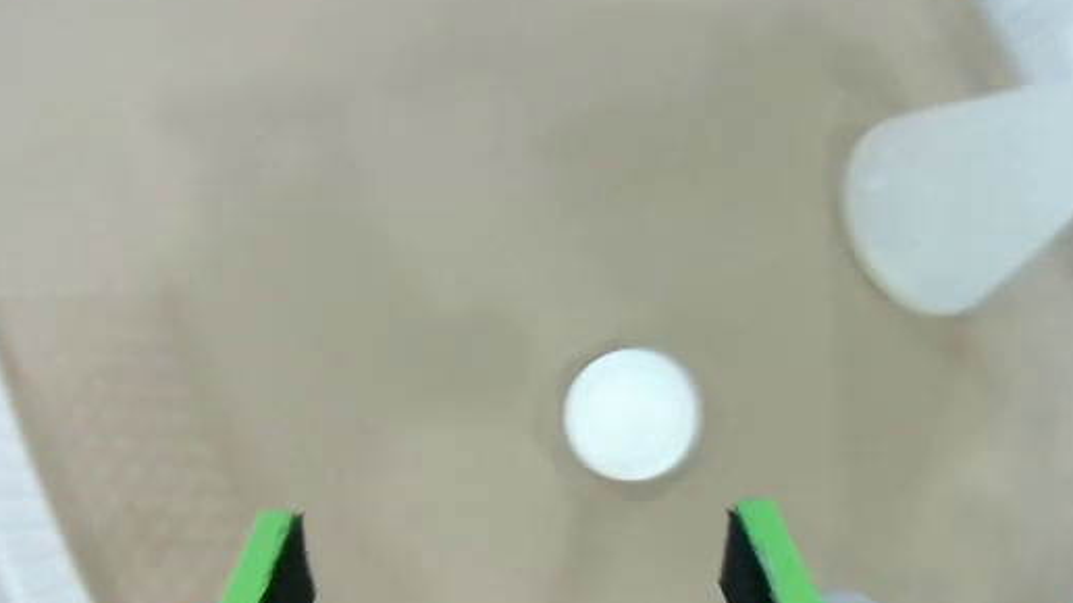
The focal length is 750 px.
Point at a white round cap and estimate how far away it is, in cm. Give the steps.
Location: (631, 406)
Opposite edges: (632, 350), (632, 479)
Apparent size = 479 - 350 = 129 px
Actual size ≈ 5.3 cm
Distance from the camera = focal length · actual size / apparent size = 750 · 5.3 / 129 = 30.8 cm
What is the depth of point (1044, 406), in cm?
36.2
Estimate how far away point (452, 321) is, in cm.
30.2
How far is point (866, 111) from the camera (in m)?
0.369
